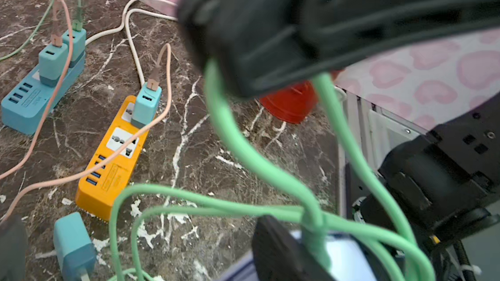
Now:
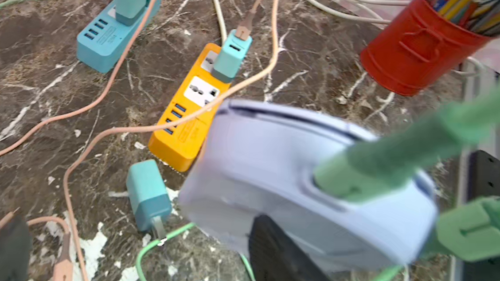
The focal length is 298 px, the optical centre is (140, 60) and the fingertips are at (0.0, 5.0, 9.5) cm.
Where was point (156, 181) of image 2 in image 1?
[80, 232]
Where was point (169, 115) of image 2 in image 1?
[93, 166]
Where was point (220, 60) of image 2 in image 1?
[136, 110]
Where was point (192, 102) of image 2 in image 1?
[113, 151]
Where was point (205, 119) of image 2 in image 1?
[127, 166]
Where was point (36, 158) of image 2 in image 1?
out of view
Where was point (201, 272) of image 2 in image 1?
out of view
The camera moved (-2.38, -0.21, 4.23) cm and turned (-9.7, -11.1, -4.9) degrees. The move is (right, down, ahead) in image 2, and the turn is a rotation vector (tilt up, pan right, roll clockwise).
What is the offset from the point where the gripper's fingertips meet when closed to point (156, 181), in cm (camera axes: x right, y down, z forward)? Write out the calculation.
Match in image 1: (80, 232)
Lens distortion: small
With the camera's turn undone = (80, 232) rotated by (9.7, 11.1, 4.9) degrees = (130, 164)
Disparity in x = 130 - 156 = -26 px
Pixels from centre = 130 - 140 = -10 px
Depth = (focal length × move right - pixels from centre × move ahead) / disparity = (298 × (-2.38) - (-10) × 4.23) / (-26) = (-709.24 - (-42.3)) / (-26) = -666.94 / (-26) = 25.7 cm
Right of the camera ≈ 1.4 cm
Down from the camera ≈ 9.7 cm
Offset = (right, down, depth) - fingertips = (1.4, 9.7, 25.7) - (0.0, 5.0, 9.5) = (1.4, 4.7, 16.2) cm
Is that point where the fingertips would close? no
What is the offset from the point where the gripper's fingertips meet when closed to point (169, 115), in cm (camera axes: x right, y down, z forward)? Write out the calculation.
Match in image 1: (93, 166)
Lens distortion: small
With the camera's turn undone = (93, 166) rotated by (9.7, 11.1, 4.9) degrees = (146, 109)
Disparity in x = 146 - 169 = -23 px
Pixels from centre = 146 - 140 = 6 px
Depth = (focal length × move right - pixels from centre × move ahead) / disparity = (298 × (-2.38) - 6 × 4.23) / (-23) = (-709.24 - 25.38) / (-23) = -734.62 / (-23) = 31.9 cm
Right of the camera ≈ 3.2 cm
Down from the camera ≈ 5.4 cm
Offset = (right, down, depth) - fingertips = (3.2, 5.4, 31.9) - (0.0, 5.0, 9.5) = (3.2, 0.4, 22.4) cm
Is that point where the fingertips would close? no
